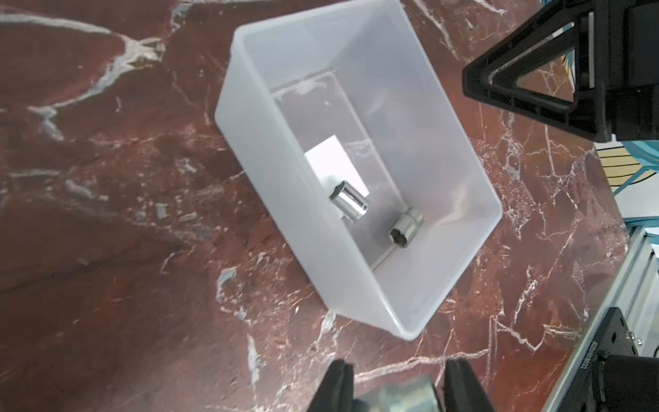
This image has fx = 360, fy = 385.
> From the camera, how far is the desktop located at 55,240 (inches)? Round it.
Looks like 7 inches.
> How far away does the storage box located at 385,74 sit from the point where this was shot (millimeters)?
The depth is 225 millimeters.
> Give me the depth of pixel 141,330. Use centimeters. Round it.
Pixel 141,330 sits about 18 centimeters away.
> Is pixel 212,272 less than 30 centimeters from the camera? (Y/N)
Y
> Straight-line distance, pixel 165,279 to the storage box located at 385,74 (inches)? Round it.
They're about 6 inches apart.
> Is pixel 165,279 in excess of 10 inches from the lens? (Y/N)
N
